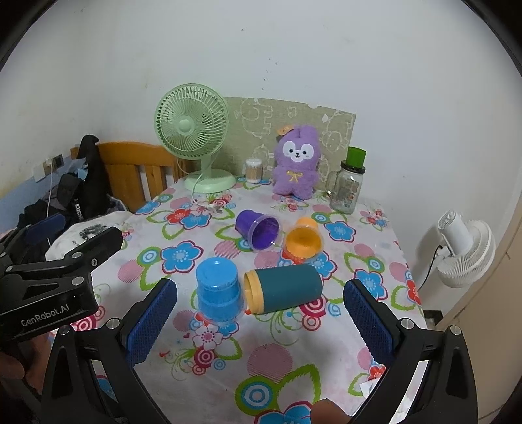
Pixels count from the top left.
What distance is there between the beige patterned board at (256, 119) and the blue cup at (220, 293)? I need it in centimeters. about 57 cm
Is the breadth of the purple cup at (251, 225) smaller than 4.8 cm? no
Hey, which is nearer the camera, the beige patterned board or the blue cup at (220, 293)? the blue cup
